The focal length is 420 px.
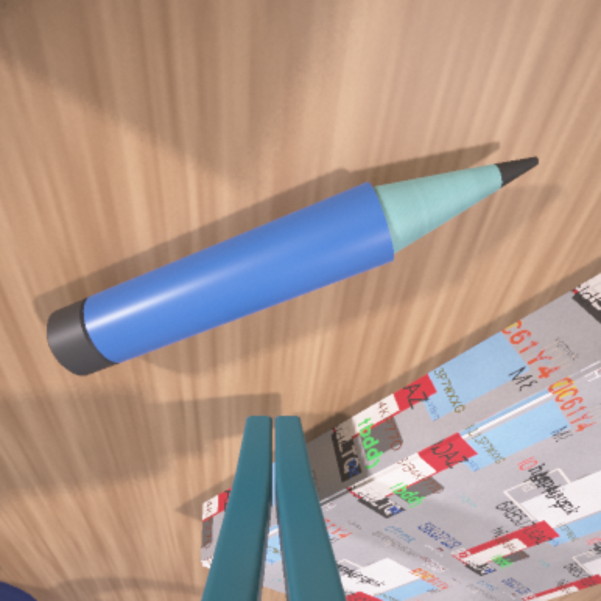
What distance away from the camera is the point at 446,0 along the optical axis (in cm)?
7.2

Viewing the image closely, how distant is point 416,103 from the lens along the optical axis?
8.0cm

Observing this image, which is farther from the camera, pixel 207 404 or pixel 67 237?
pixel 207 404

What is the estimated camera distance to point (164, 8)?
66 mm

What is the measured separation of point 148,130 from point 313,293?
0.048m

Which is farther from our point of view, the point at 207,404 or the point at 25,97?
the point at 207,404

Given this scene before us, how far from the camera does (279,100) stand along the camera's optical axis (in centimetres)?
7.6

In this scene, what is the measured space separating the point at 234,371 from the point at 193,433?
0.029 meters

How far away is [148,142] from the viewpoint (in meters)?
0.076

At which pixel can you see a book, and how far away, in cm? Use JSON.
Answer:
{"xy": [528, 455], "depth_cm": 11.3}

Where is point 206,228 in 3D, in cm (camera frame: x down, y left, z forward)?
(-1.5, 2.0, 8.7)

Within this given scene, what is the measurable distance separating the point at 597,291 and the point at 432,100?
6.4 cm

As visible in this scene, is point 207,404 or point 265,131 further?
point 207,404

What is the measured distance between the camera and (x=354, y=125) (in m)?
0.080

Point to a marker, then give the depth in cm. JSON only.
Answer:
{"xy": [265, 267], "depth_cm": 7.7}

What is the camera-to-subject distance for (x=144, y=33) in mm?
68

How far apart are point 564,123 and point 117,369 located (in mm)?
112

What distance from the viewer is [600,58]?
3.16 inches

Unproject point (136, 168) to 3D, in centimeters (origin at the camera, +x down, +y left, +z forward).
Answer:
(-2.4, 3.1, 7.8)
